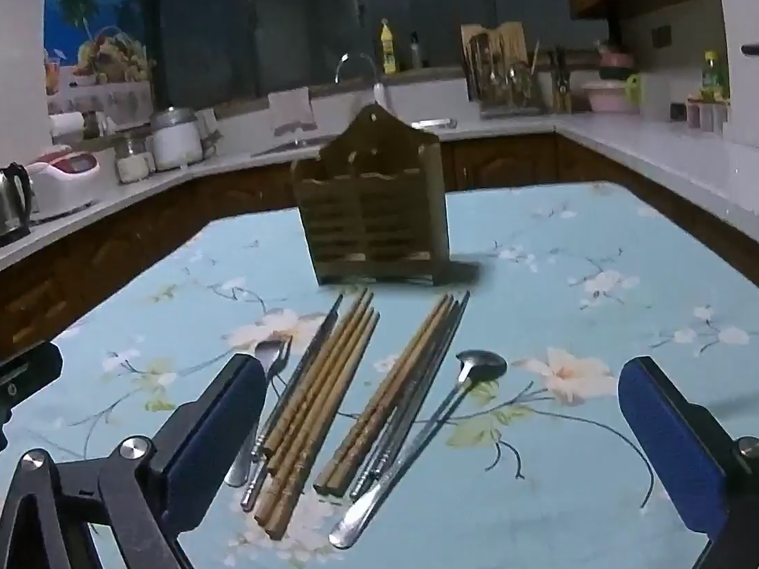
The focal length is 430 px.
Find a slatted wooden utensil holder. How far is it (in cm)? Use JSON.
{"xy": [371, 199], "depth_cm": 40.6}
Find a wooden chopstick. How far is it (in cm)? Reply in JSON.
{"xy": [345, 462], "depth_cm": 20.3}
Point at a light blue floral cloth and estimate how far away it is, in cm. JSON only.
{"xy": [532, 534], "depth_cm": 15.3}
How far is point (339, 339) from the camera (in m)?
0.335
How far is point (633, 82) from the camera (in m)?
1.185
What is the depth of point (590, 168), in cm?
102.1
